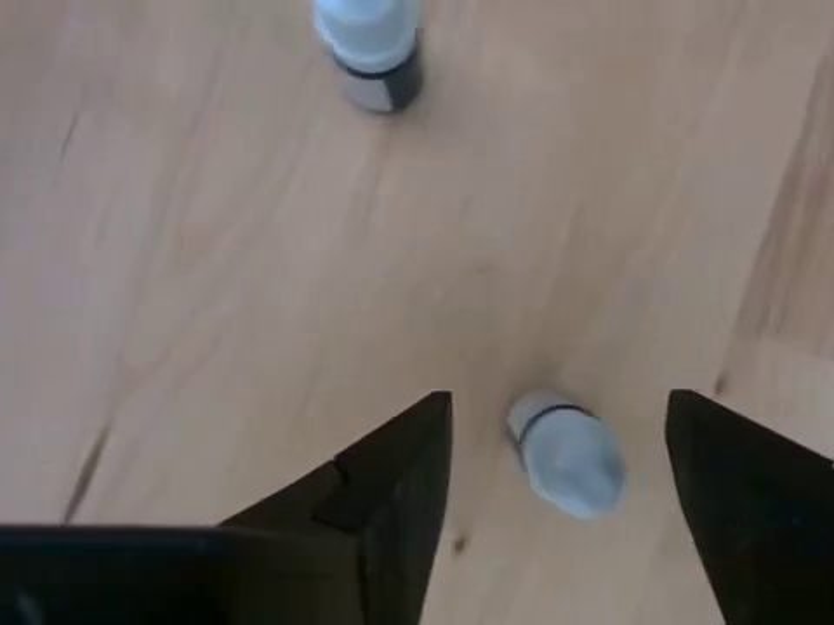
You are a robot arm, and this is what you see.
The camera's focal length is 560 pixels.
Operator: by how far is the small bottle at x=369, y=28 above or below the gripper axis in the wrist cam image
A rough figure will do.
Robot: Approximately 7 cm up.
